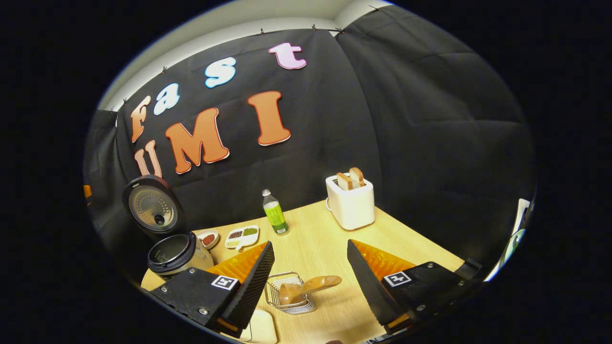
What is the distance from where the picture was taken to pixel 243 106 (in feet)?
2.146

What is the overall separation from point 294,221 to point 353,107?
743 mm

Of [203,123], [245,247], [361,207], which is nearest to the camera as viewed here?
[361,207]

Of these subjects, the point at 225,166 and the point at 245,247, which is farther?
the point at 225,166

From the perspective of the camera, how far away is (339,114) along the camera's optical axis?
755 mm

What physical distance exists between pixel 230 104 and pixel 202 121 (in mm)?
183

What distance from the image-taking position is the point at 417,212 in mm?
645

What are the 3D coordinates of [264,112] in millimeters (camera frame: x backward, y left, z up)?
(-683, 215, 359)

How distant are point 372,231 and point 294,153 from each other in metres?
0.541

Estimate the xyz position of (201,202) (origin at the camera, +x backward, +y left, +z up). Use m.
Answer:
(-0.699, 0.594, -0.174)

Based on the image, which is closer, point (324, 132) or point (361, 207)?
point (361, 207)

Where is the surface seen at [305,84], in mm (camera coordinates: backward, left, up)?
(-688, 11, 551)

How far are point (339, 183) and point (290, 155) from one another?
1.125ft

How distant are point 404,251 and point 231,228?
0.790m

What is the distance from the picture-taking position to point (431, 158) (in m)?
0.519

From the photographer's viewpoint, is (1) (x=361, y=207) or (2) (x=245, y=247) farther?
(2) (x=245, y=247)

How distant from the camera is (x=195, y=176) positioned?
66.5 cm

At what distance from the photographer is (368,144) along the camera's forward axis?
2.696ft

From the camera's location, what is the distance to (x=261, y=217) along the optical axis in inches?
31.62

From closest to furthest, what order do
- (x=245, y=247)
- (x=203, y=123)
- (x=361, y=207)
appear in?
(x=361, y=207) → (x=245, y=247) → (x=203, y=123)

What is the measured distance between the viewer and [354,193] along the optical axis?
1.417ft

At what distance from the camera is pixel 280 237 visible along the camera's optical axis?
1.792ft

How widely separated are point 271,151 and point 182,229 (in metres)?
0.853
